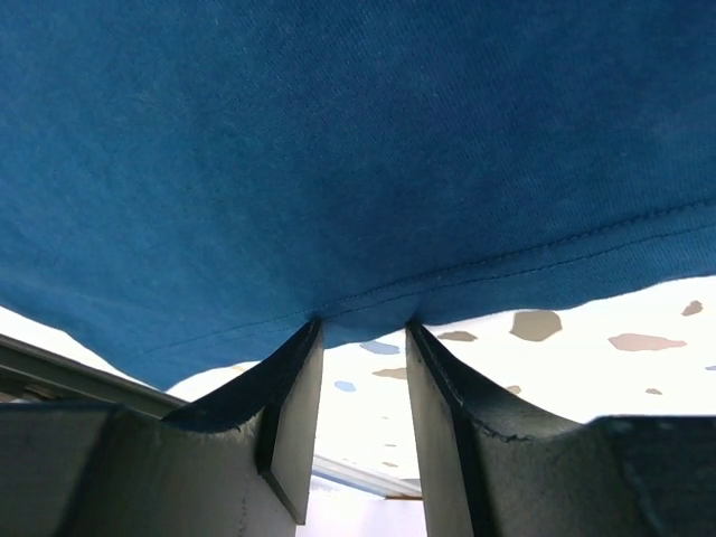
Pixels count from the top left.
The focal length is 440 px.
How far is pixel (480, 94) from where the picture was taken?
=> Pixel (480, 94) sits about 0.08 m away.
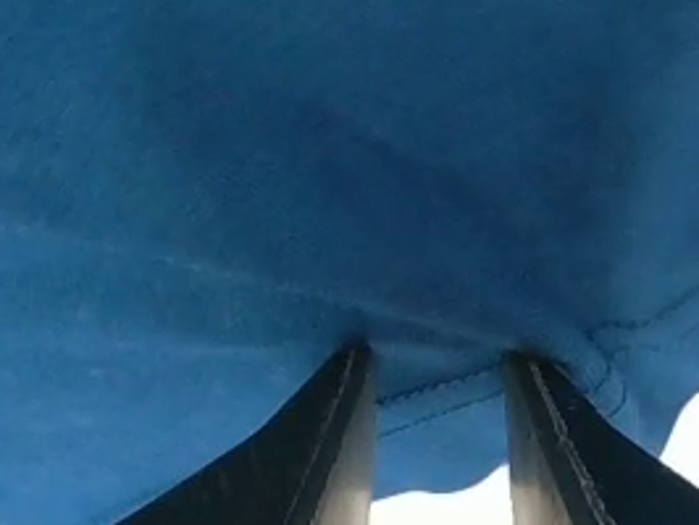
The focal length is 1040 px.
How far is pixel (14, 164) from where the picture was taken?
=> Pixel (14, 164) sits about 0.12 m away.
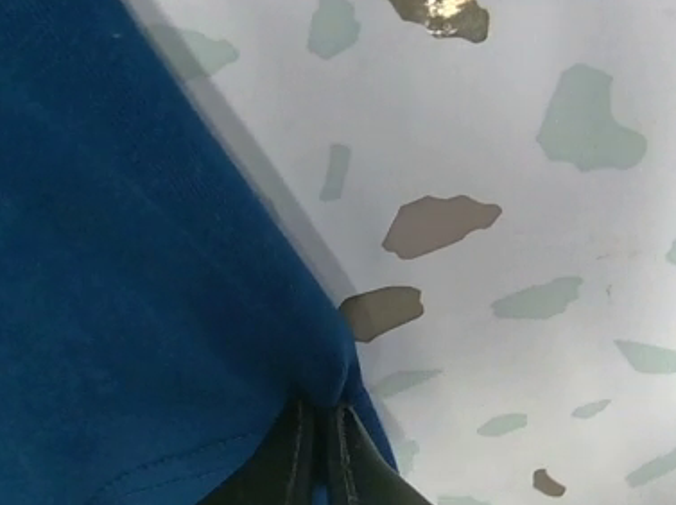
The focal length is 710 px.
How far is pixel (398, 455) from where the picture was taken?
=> Pixel (398, 455) sits about 0.16 m away.
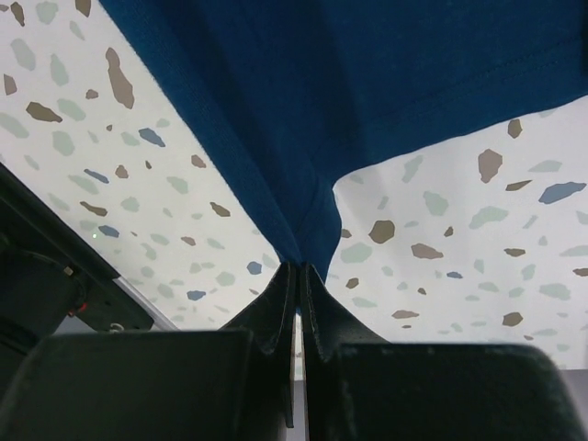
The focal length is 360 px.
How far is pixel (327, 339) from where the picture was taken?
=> Pixel (327, 339) sits about 0.07 m away.
